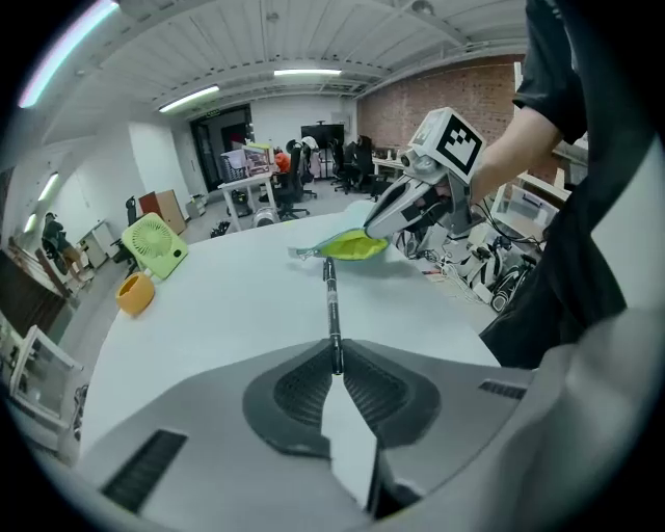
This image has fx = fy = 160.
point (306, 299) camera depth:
23.6 centimetres
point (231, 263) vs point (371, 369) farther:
point (231, 263)
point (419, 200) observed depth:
16.7 centimetres
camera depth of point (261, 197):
193.7 centimetres
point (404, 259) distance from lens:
30.1 centimetres
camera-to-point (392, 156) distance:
281.9 centimetres
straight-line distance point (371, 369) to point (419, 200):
18.5 centimetres
